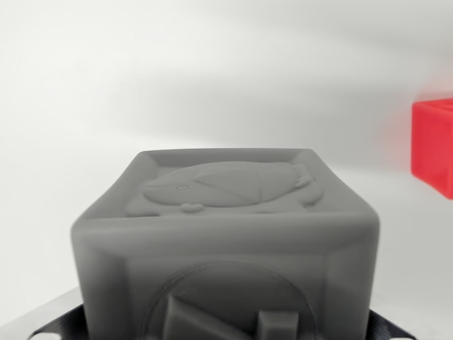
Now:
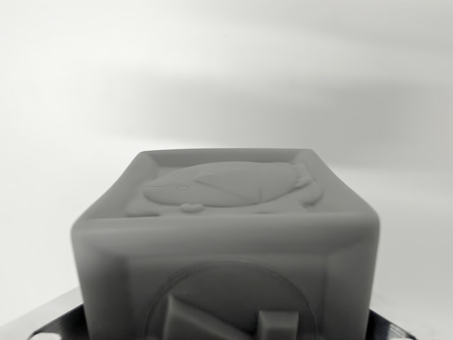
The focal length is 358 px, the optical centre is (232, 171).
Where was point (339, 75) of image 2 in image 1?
[264, 85]
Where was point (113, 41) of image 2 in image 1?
[45, 42]
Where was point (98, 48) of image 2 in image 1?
[30, 49]
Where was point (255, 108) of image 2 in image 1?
[184, 112]
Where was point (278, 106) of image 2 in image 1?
[206, 112]
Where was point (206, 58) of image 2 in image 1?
[136, 62]
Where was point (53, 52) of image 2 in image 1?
out of view
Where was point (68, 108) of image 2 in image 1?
[2, 106]
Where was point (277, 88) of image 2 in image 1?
[205, 94]
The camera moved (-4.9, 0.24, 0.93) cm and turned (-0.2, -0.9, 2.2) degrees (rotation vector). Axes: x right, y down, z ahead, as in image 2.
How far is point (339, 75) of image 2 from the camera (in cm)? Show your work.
Match in image 1: (264, 85)
Lens distortion: small
Without the rotation = (264, 85) rotated by (0.2, 0.9, -2.2) degrees = (266, 82)
Shift in x = 266 - 339 = -73 px
Pixels from centre = 266 - 232 = 34 px
Depth = (focal length · move right - pixels from centre · move ahead) / shift = (358 · (-4.9) - 34 · 0.93) / (-73) = (-1754.2 - 31.62) / (-73) = -1785.82 / (-73) = 24.5 cm
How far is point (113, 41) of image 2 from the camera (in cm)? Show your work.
Match in image 1: (45, 42)
Lens distortion: small
Without the rotation = (45, 42) rotated by (0.2, 0.9, -2.2) degrees = (47, 49)
Shift in x = 47 - 113 = -66 px
Pixels from centre = 47 - 232 = -185 px
Depth = (focal length · move right - pixels from centre · move ahead) / shift = (358 · (-4.9) - (-185) · 0.93) / (-66) = (-1754.2 - (-172.05)) / (-66) = -1582.15 / (-66) = 24.0 cm
